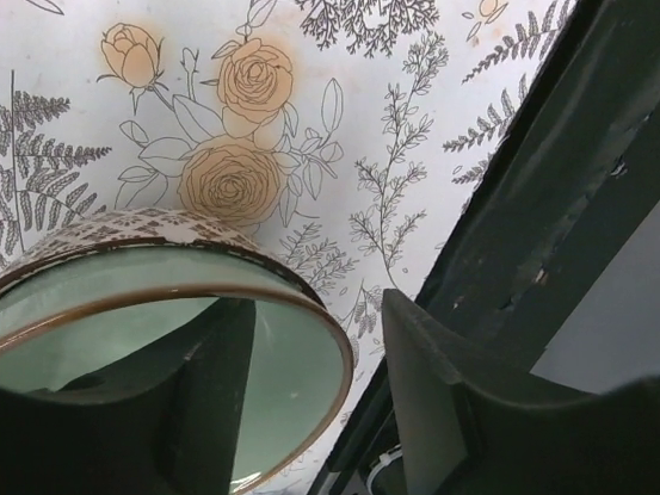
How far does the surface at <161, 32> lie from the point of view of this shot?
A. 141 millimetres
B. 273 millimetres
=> A
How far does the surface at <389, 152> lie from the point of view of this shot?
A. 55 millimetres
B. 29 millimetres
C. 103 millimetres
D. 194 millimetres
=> D
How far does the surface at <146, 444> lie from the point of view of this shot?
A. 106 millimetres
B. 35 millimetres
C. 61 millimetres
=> C
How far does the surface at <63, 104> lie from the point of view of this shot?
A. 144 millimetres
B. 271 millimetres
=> A
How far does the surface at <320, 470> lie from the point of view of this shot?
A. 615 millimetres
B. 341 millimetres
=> B
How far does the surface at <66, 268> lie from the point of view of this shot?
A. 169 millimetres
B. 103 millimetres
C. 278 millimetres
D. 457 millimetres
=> B
